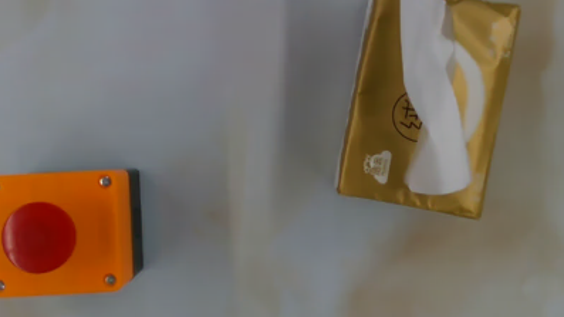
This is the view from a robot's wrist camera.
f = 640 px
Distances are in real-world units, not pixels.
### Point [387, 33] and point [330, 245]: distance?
roughly 149 mm

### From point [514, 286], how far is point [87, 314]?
roughly 295 mm

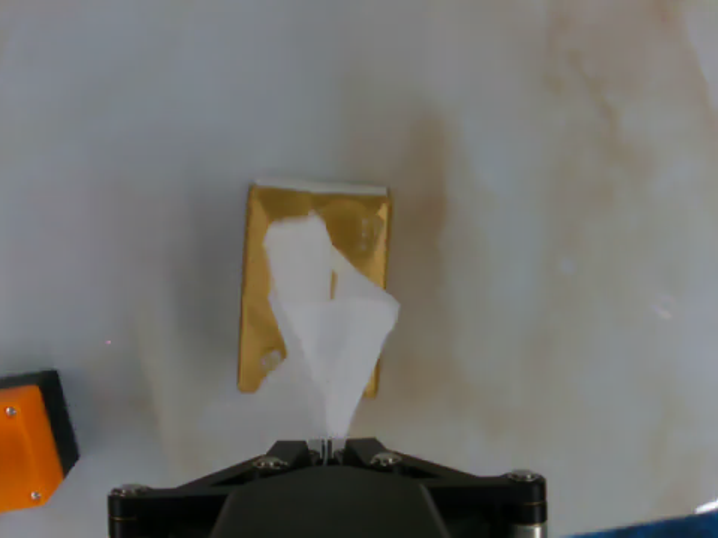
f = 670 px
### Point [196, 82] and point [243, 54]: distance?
roughly 27 mm

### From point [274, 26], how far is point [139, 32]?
roughly 65 mm

